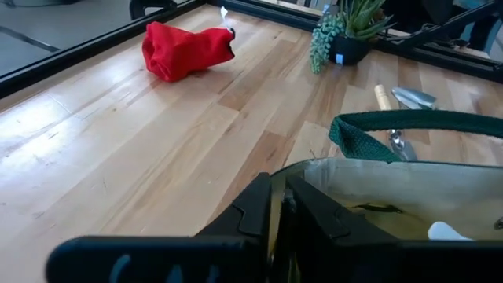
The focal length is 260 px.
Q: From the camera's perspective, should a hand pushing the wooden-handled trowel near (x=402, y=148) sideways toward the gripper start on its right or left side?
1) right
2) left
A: 1
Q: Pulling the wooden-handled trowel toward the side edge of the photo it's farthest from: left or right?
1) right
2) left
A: 2
